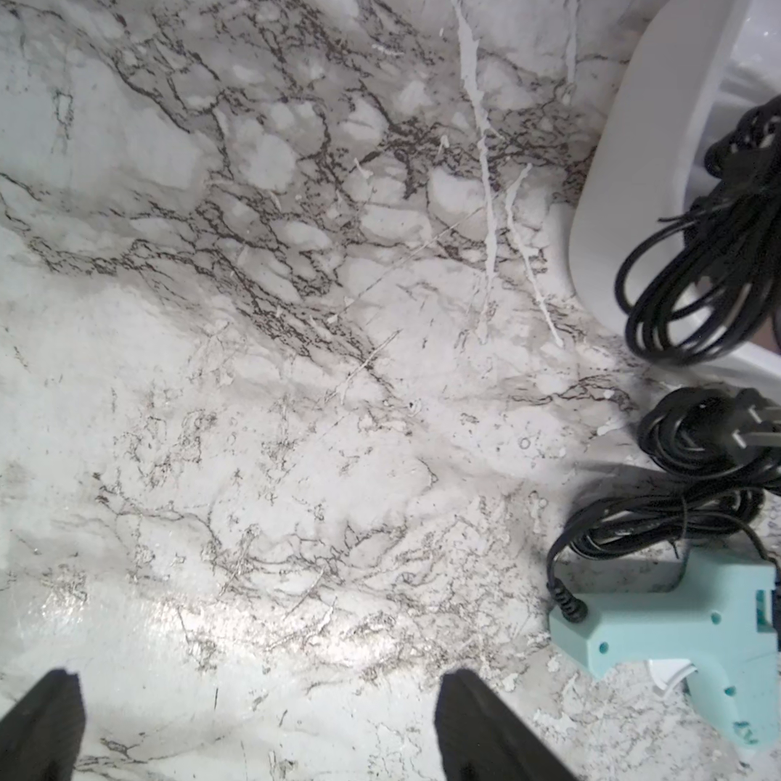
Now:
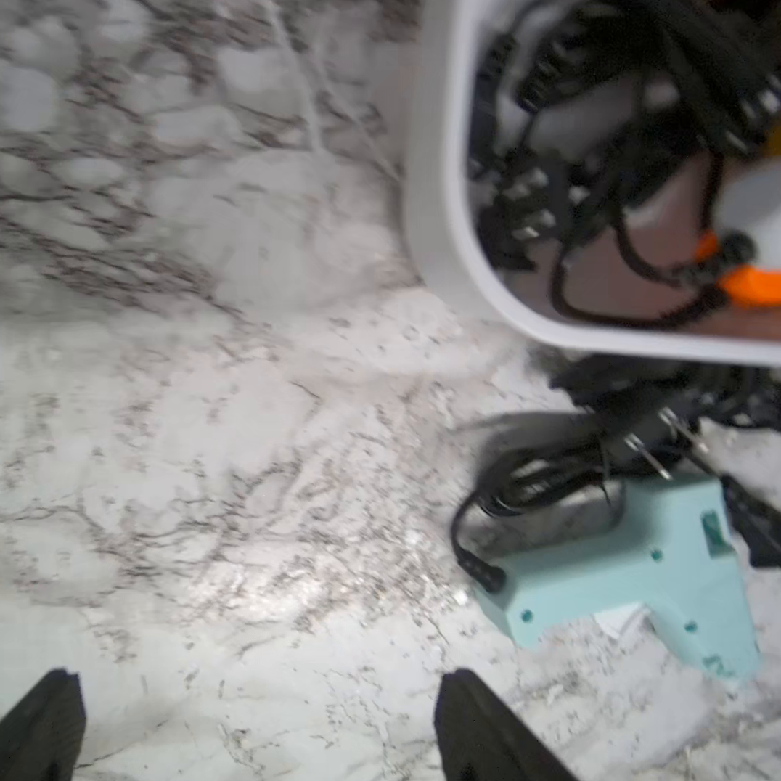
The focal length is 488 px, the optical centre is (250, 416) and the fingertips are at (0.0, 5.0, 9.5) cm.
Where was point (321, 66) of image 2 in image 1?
[509, 206]
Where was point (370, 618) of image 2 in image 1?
[428, 683]
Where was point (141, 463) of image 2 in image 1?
[272, 494]
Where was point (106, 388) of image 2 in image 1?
[261, 420]
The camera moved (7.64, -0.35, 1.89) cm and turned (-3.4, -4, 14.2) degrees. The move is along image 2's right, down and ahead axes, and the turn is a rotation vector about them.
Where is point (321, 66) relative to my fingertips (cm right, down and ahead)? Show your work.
In image 1: (509, 206)
Lens distortion: small
Without the rotation = (509, 206) rotated by (3.4, 4, -14.2) degrees = (495, 96)
Disparity in x = 495 - 321 = 174 px
Pixels from centre = 495 - 250 = 245 px
Depth = (focal length × move right - pixels from centre × move ahead) / disparity = (488 × 7.64 - 245 × 1.89) / 174 = (3728.32 - 463.05) / 174 = 3265.27 / 174 = 18.8 cm
Right of the camera ≈ 2.8 cm
Down from the camera ≈ -12.7 cm
Offset = (right, down, depth) - fingertips = (2.8, -12.7, 18.8) - (0.0, 5.0, 9.5) = (2.8, -17.7, 9.3) cm
Between the fingers? no
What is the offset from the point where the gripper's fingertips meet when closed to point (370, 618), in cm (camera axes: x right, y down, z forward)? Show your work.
In image 1: (428, 683)
Lens distortion: small
Without the rotation = (428, 683) rotated by (3.4, 4, -14.2) degrees = (519, 599)
Disparity in x = 519 - 370 = 149 px
Pixels from centre = 519 - 250 = 269 px
Depth = (focal length × move right - pixels from centre × move ahead) / disparity = (488 × 7.64 - 269 × 1.89) / 149 = (3728.32 - 508.41) / 149 = 3219.91 / 149 = 21.6 cm
Right of the camera ≈ 5.3 cm
Down from the camera ≈ 8.4 cm
Offset = (right, down, depth) - fingertips = (5.3, 8.4, 21.6) - (0.0, 5.0, 9.5) = (5.3, 3.4, 12.1) cm
Between the fingers? no
